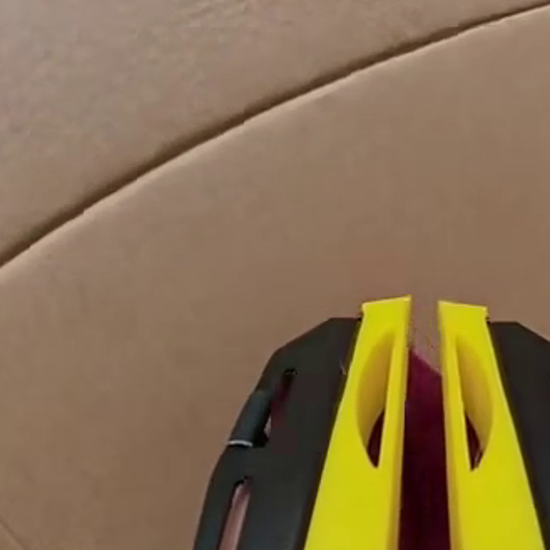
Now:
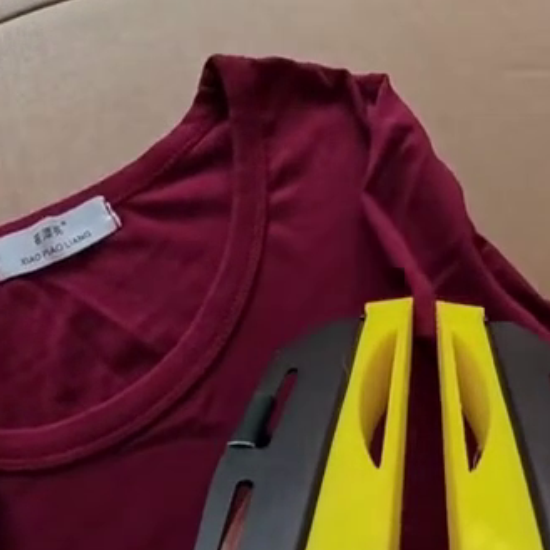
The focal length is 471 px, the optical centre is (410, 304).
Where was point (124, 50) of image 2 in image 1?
[151, 335]
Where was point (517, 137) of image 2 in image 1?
out of view
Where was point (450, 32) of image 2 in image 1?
[521, 174]
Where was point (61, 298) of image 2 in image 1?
out of view
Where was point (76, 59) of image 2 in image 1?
[91, 362]
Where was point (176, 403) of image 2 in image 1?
out of view
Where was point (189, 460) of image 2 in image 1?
out of view
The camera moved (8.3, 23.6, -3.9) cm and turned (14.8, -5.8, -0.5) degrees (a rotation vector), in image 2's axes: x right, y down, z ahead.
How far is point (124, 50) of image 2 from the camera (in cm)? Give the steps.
Match in image 1: (151, 335)
Lens distortion: too large to triangulate
Depth ~ 25.1 cm
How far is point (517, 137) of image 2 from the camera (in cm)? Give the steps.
Match in image 1: out of view, so can't triangulate
Depth ~ 37.5 cm
